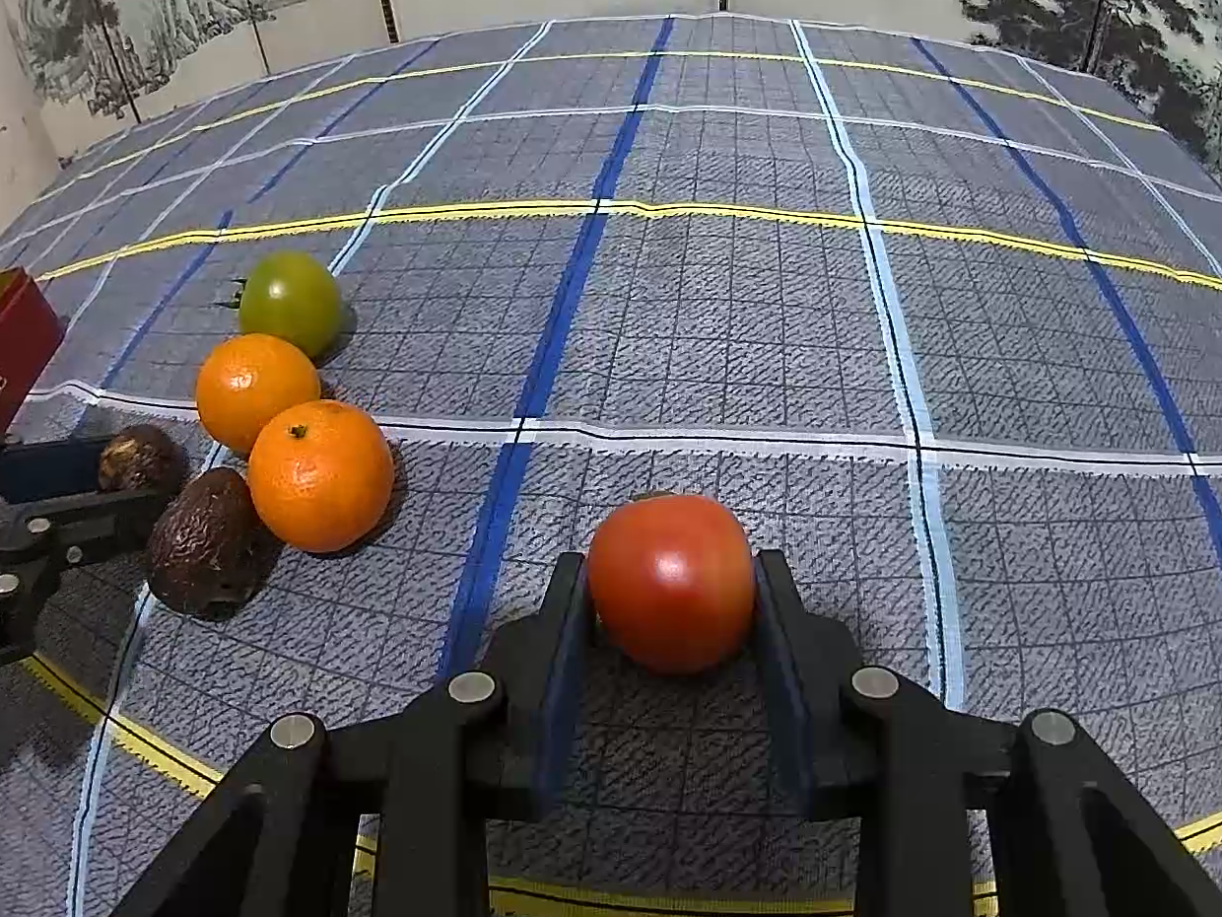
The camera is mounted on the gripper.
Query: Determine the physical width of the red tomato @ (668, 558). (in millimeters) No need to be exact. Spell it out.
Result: twenty-nine millimetres
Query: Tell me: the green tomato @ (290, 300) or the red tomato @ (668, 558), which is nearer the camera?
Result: the red tomato
